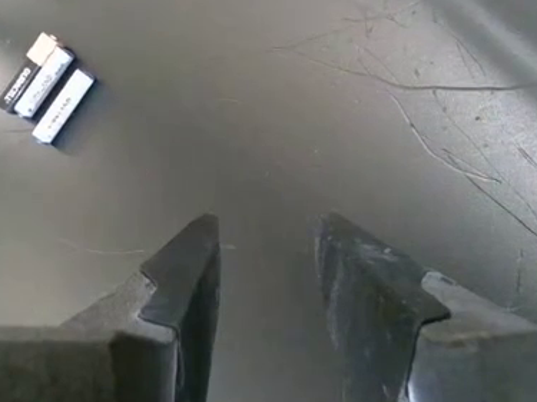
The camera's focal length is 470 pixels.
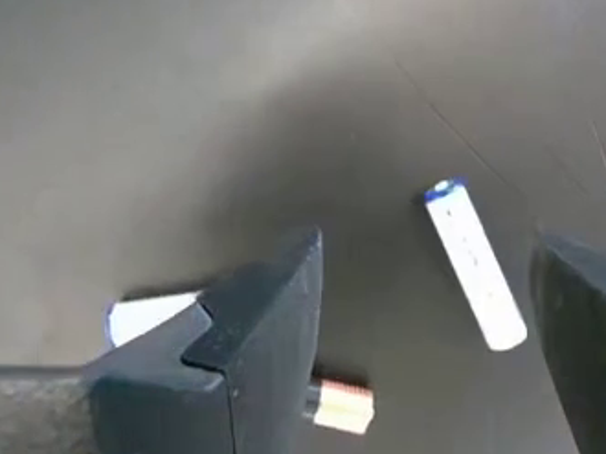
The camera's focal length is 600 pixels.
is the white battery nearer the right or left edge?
right

